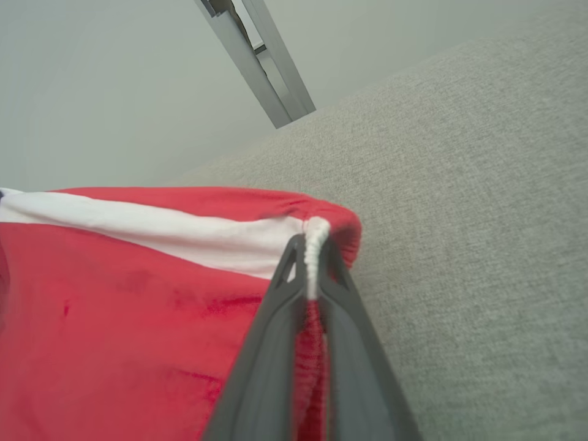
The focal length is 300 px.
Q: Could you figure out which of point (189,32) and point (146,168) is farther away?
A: It's point (146,168).
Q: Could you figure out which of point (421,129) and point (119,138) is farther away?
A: It's point (119,138).
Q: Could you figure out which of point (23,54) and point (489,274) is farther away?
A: It's point (23,54).
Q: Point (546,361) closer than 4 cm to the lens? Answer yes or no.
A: No.
